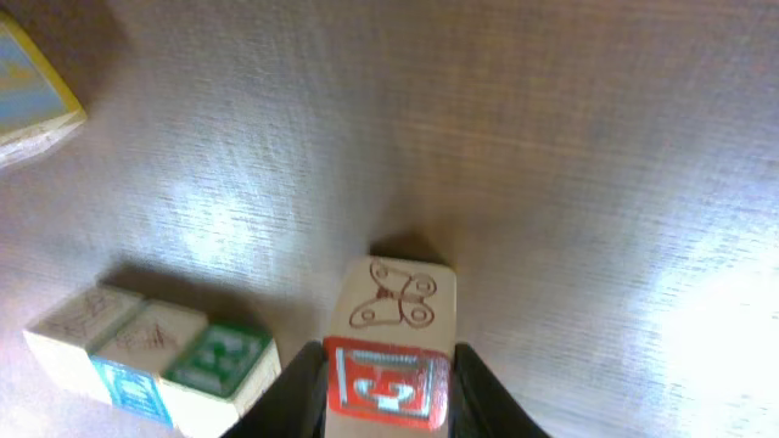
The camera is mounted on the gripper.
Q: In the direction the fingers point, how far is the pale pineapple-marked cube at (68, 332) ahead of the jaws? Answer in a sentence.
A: Measured along the approach axis, the fingertips are short of the pale pineapple-marked cube at (68, 332) by 1.7 inches.
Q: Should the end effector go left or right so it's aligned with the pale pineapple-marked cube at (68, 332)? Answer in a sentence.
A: To bring the tool in line with the pale pineapple-marked cube at (68, 332), nudge it left.
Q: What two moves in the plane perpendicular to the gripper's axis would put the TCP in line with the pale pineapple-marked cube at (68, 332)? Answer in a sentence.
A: The gripper should go 4.7 inches to the left and 1.2 inches down.
